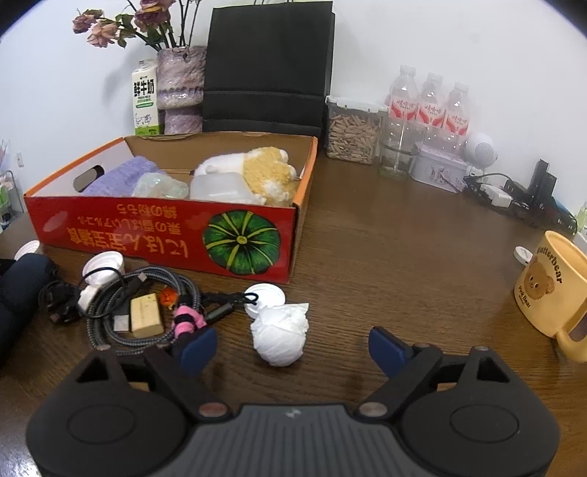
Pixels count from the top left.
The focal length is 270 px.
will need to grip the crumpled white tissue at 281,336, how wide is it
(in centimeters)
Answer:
~3.5 cm
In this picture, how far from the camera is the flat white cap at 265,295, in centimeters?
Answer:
~19.7 cm
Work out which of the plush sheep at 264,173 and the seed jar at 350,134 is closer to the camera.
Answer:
the plush sheep
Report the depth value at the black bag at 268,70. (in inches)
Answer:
~16.5 in
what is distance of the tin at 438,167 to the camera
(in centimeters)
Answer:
~43.8 cm
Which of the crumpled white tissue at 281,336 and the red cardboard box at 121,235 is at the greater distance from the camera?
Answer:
the red cardboard box
